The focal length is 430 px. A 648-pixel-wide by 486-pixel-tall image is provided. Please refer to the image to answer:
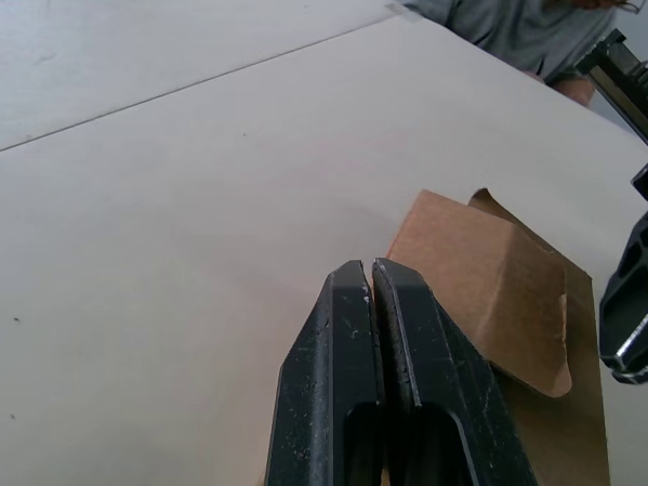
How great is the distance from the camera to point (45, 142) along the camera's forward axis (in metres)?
0.202

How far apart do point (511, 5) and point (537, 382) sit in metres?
0.980

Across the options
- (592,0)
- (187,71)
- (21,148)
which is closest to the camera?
(21,148)

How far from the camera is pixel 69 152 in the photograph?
202mm

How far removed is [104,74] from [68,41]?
4.1cm

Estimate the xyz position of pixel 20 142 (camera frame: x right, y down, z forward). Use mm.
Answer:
(-143, -47, 197)

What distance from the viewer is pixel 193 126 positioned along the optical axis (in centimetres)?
24.6

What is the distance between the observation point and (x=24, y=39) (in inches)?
9.94

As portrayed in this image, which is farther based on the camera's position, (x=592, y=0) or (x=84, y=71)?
(x=592, y=0)

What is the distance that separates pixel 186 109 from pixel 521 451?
25.2cm

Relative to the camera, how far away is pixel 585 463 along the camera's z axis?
94mm

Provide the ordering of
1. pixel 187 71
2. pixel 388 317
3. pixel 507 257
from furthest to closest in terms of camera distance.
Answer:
pixel 187 71 → pixel 507 257 → pixel 388 317

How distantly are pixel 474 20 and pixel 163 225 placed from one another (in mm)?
907

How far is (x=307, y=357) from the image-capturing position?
65mm

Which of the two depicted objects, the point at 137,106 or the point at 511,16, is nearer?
the point at 137,106

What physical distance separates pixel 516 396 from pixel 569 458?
0.016 metres

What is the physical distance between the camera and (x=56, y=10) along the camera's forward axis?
287 mm

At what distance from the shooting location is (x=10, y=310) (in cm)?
14.3

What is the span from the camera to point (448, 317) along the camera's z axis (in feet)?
0.235

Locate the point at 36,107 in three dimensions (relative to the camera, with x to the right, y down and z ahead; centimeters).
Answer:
(-14.9, -7.0, 21.6)

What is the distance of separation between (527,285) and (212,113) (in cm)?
21.1

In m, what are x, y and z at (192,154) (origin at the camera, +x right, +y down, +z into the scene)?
(-0.072, -0.048, 0.230)

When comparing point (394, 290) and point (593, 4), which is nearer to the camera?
point (394, 290)
